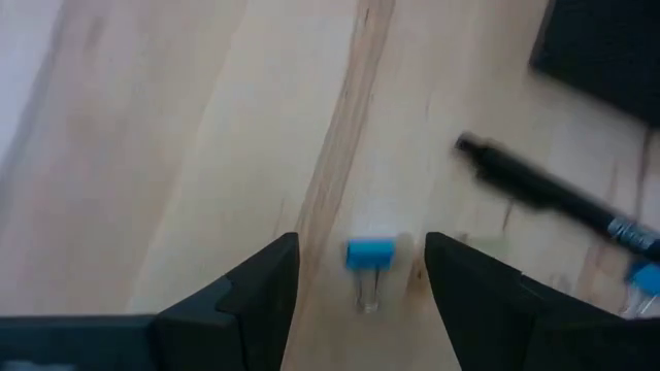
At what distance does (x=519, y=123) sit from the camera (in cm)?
13.4

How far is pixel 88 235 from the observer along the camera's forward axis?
0.356 feet

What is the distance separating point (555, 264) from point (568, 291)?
1.1 centimetres

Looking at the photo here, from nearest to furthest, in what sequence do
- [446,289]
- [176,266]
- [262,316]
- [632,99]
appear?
[262,316] → [446,289] → [176,266] → [632,99]

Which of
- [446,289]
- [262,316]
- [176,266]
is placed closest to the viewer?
[262,316]

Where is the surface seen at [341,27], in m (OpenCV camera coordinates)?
(0.003, -0.063, 0.130)

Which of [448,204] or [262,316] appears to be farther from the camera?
[448,204]

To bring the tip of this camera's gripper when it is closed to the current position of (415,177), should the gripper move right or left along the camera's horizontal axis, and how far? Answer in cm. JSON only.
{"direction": "right", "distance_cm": 2.1}

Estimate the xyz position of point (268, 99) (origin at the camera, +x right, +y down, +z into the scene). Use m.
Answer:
(-0.024, -0.033, 0.122)

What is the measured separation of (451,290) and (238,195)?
0.074 m

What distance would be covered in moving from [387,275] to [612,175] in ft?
0.340

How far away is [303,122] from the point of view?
12.3 cm

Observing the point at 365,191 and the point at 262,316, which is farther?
the point at 365,191

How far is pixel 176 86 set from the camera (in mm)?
119

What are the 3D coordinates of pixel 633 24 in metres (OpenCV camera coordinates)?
(0.131, -0.071, 0.144)

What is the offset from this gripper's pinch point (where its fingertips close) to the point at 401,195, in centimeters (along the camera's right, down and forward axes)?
(1.5, -1.7, 1.4)

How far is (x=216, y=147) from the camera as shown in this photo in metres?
0.118

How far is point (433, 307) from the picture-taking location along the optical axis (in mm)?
119

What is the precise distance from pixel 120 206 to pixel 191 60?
0.188ft

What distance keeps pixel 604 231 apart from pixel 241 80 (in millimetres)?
148

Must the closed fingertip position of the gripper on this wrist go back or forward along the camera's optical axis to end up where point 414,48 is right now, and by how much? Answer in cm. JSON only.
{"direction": "forward", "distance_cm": 2.3}

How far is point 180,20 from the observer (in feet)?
0.402

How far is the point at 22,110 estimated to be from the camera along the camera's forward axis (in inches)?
4.38

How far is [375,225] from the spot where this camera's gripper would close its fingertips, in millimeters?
14

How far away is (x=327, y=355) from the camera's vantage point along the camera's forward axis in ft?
0.369

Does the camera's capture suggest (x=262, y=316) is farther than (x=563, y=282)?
No

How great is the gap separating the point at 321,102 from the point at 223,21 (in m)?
0.048
